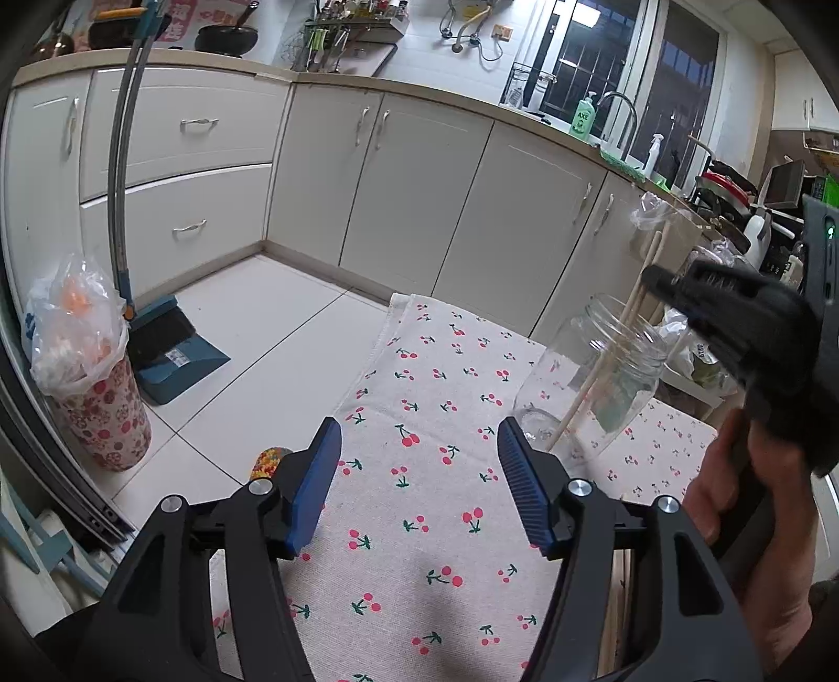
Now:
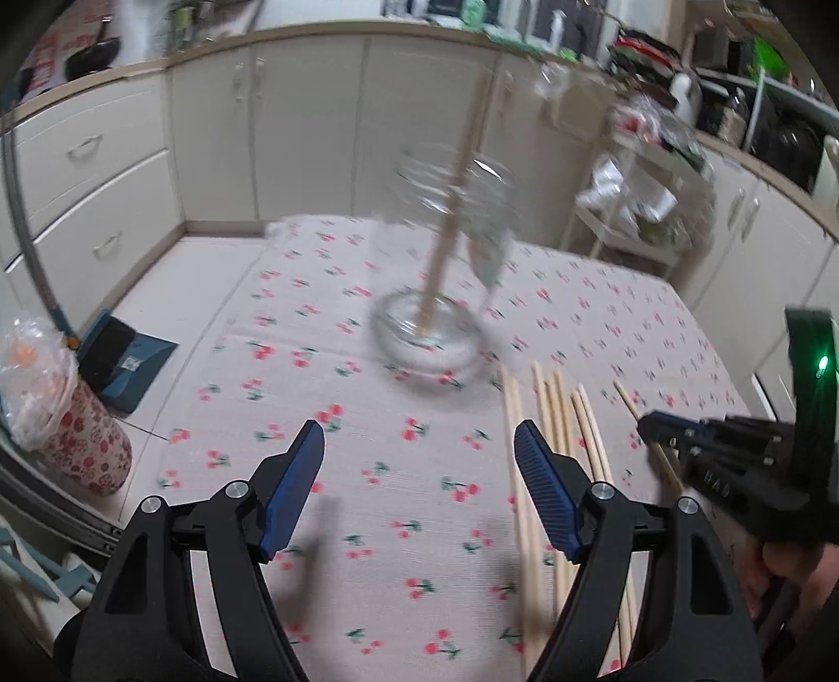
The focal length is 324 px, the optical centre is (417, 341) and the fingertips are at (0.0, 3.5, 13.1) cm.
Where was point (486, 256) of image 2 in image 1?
[611, 399]
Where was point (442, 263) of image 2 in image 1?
[582, 398]
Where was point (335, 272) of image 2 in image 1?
[470, 372]
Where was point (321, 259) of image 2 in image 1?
[455, 353]
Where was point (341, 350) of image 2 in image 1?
[481, 456]
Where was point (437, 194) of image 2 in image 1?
[609, 340]
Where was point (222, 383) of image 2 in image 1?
[364, 460]
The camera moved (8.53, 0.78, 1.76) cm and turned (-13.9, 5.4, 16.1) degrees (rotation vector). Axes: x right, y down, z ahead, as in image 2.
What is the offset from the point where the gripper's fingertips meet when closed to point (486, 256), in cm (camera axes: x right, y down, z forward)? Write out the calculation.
Match in image 1: (611, 399)
Lens distortion: too large to triangulate
Estimated depth ≈ 18.0 cm
Right of the camera ≈ 4.0 cm
Down from the camera ≈ -4.9 cm
From the fingertips = (right, down, depth) − fingertips = (4.0, -4.9, 18.0) − (0.0, 3.5, 13.1) = (4.0, -8.4, 4.9) cm
Between the fingers? no
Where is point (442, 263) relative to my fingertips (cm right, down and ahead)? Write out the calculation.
Match in image 1: (582, 398)
Lens distortion: too large to triangulate
Estimated depth ≈ 18.5 cm
Right of the camera ≈ 1.5 cm
Down from the camera ≈ -4.6 cm
From the fingertips = (right, down, depth) − fingertips = (1.5, -4.6, 18.5) − (0.0, 3.5, 13.1) = (1.5, -8.1, 5.4) cm
Between the fingers? no
